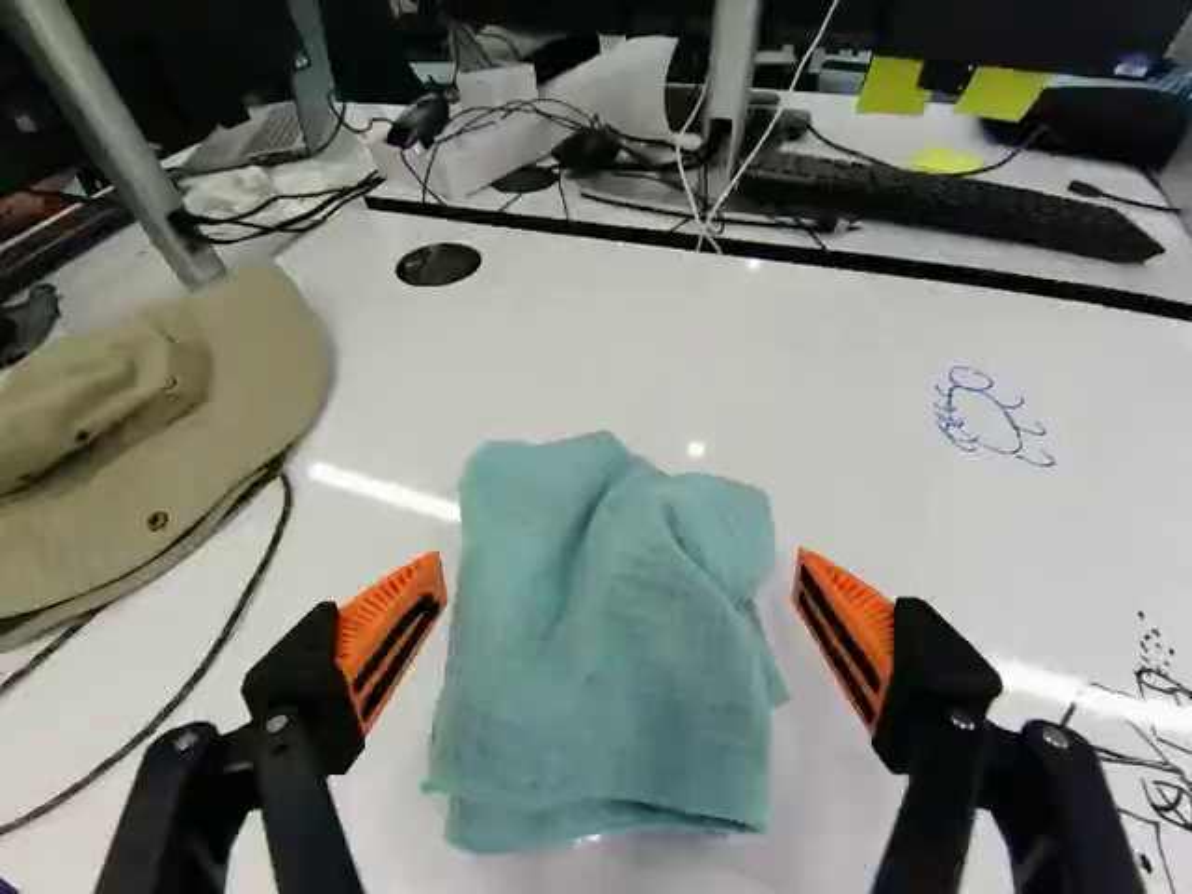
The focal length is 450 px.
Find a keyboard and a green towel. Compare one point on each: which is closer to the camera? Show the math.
Keyboard: at (932, 202), depth ≈ 47.4 cm
Green towel: at (606, 641), depth ≈ 18.2 cm
Comparison: 18.2 < 47.4
Closer: green towel
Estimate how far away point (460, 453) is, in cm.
31.3
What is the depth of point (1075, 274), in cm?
43.2
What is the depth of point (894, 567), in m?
0.255
